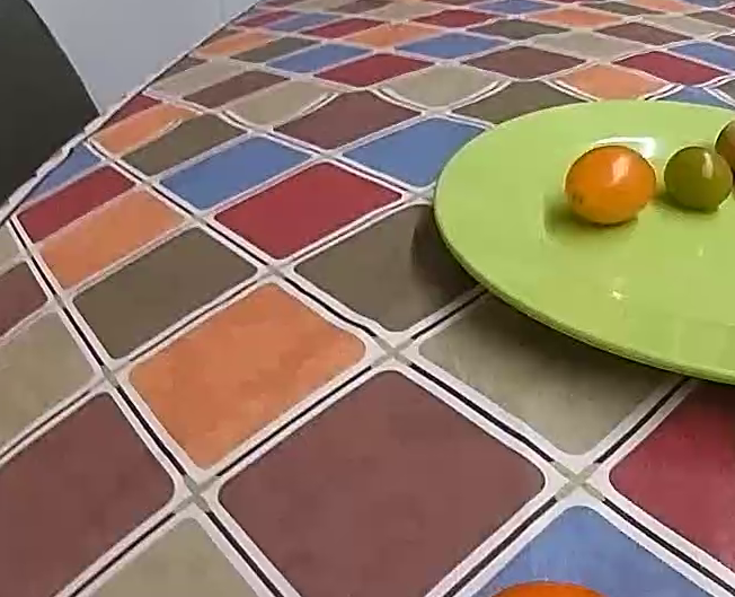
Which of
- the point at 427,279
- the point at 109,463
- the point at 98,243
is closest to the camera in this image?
the point at 109,463

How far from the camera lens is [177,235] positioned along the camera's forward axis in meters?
0.321

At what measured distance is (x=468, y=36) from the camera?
549 mm

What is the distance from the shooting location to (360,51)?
1.792ft

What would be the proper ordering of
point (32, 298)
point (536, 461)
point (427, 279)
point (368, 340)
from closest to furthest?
point (536, 461), point (368, 340), point (427, 279), point (32, 298)

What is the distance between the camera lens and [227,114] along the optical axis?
18.19 inches

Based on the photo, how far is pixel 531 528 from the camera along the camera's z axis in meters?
0.159

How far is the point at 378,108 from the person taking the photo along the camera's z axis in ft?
1.369

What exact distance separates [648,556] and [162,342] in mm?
184

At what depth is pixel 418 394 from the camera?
205 mm

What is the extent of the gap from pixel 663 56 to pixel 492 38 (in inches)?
5.38

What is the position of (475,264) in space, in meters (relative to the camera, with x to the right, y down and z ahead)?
(0.034, -0.011, 0.219)

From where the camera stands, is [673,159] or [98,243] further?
[98,243]

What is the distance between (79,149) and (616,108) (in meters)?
0.366

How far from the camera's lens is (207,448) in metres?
0.202

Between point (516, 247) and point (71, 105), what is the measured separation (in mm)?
1007

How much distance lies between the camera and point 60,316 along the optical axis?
0.941ft

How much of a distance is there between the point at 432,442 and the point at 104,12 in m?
1.429

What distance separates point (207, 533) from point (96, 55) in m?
1.364

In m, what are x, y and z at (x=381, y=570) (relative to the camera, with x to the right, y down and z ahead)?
(0.002, 0.064, 0.157)

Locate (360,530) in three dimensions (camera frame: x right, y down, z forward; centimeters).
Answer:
(-0.3, 5.8, 16.8)

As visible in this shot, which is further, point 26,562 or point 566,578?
point 26,562

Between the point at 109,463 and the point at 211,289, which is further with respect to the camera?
the point at 211,289
